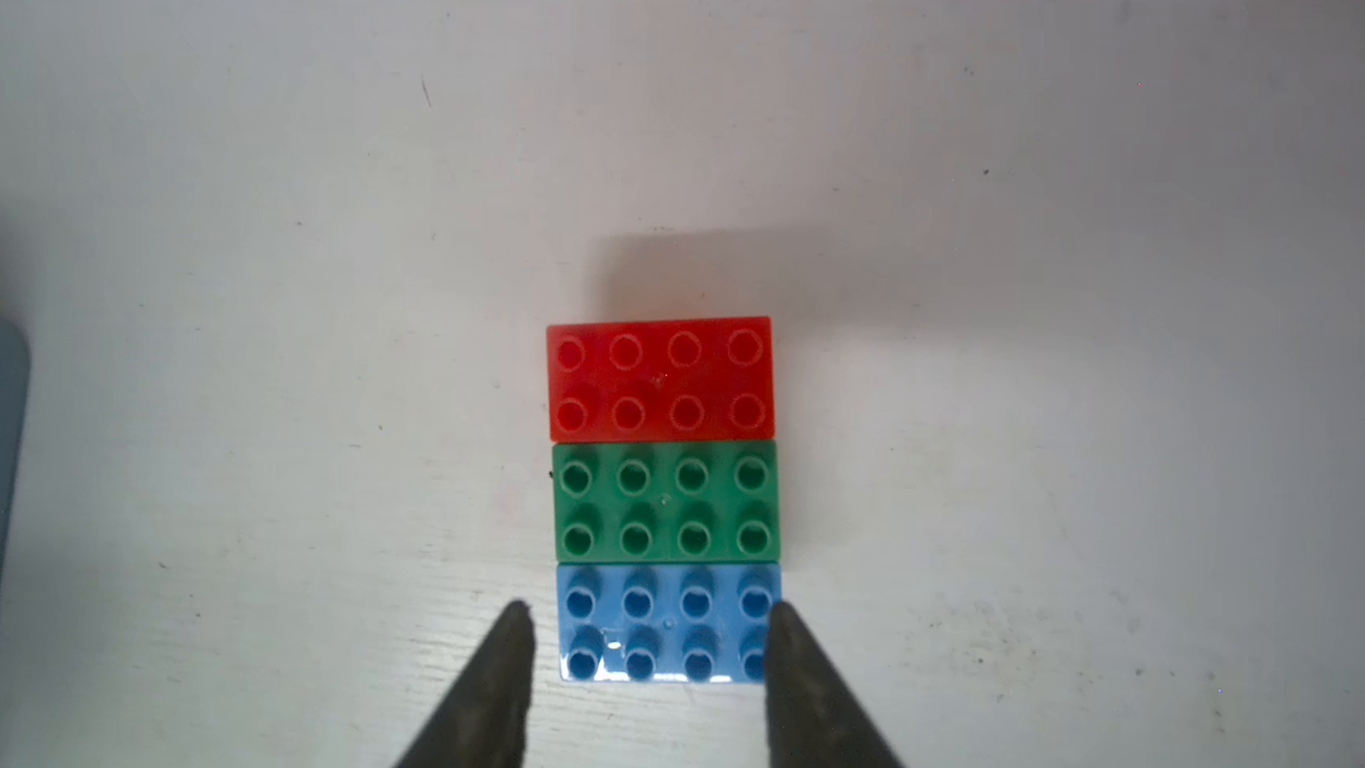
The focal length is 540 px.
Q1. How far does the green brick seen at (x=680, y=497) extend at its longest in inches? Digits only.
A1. 2.4

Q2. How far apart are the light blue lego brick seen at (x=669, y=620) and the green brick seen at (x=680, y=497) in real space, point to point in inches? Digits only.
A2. 1.2

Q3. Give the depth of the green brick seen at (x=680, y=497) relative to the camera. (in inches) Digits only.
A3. 5.8

